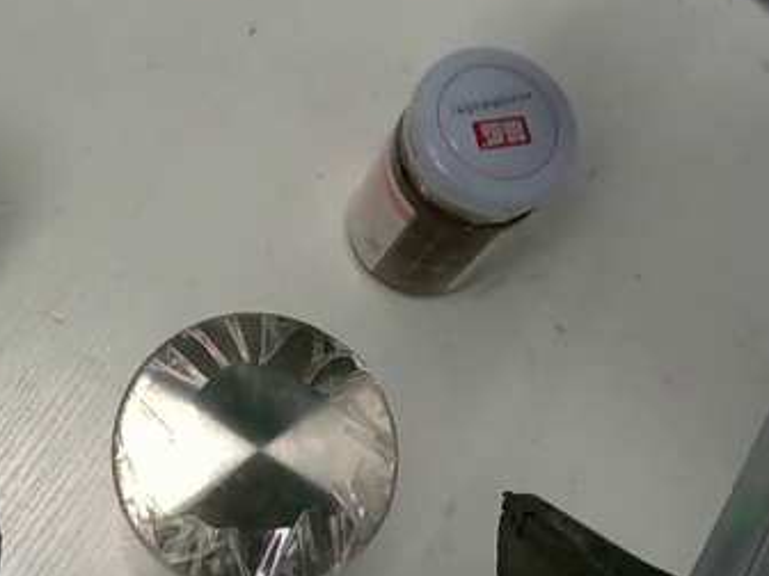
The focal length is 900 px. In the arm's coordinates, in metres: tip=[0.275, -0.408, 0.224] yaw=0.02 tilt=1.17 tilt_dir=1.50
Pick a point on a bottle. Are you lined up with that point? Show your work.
Bottle: pixel (484, 145)
Spot straight below the gripper: (204, 553)
Error right in the picture ~ 0.099 m
Error up in the picture ~ 0.148 m
Picture right, in the arm's axes = (cos(yaw), sin(yaw)) = (cos(0.02), sin(0.02)) = (1.000, 0.020)
Picture up, in the arm's axes = (-sin(yaw), cos(yaw)) = (-0.020, 1.000)
Move = error right * picture right + error up * picture up = 0.099 * (1.000, 0.020) + 0.148 * (-0.020, 1.000) = (0.096, 0.150) m
Target = tip + move = (0.275, -0.408) + (0.096, 0.150) = (0.371, -0.258) m
Distance to move = sqrt(0.096**2 + 0.150**2) = 0.178 m
Lined up (within 0.02 m)? 0.178 >= 0.02, so no
